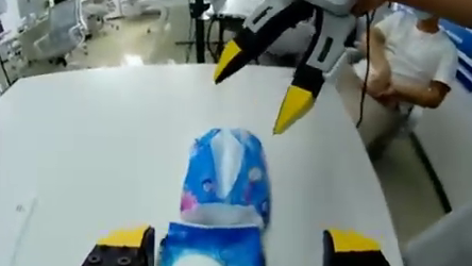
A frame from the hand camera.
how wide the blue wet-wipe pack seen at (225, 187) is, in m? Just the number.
0.100
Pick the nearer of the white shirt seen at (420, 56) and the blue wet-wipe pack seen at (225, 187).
blue wet-wipe pack
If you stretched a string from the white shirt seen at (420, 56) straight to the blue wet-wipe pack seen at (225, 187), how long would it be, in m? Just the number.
1.033
